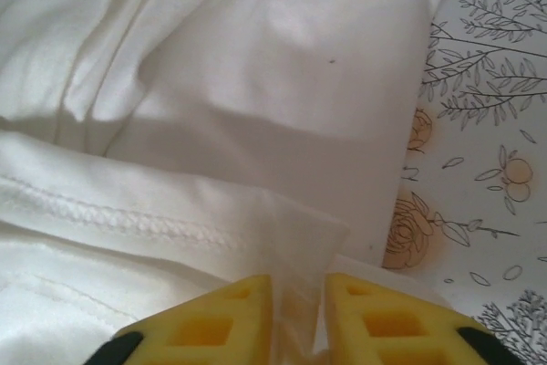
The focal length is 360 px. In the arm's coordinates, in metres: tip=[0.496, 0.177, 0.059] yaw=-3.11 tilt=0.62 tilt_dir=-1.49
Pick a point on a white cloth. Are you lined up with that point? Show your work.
White cloth: at (207, 91)
Where the gripper would land if lowered straight down: (300, 282)
Error right in the image ≈ -0.034 m
Error up in the image ≈ 0.067 m
Image right, in the arm's axes = (cos(yaw), sin(yaw)) = (cos(-3.11), sin(-3.11)) = (-1.000, -0.032)
Image up, in the arm's axes = (-sin(yaw), cos(yaw)) = (0.032, -1.000)
Move = error right × image right + error up × image up = -0.034 × (-1.000, -0.032) + 0.067 × (0.032, -1.000) = (0.036, -0.066) m
New position = tip + move = (0.496, 0.177) + (0.036, -0.066) = (0.532, 0.111) m
Length of the move = √(0.036² + (-0.066)²) = 0.075 m
Lined up (within 0.02 m)? 0.075 ≥ 0.02, so no
